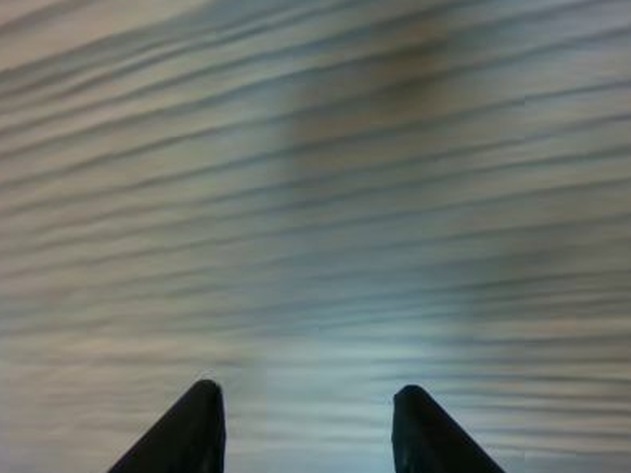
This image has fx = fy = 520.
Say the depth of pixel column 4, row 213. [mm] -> Estimated at 168 mm.
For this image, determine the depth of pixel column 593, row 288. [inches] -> 6.0 in.
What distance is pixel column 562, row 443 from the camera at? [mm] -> Roughly 176 mm.
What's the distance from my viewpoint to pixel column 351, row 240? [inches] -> I'd estimate 6.1 in.
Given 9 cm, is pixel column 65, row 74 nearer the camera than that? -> nope
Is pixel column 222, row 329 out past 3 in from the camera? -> yep
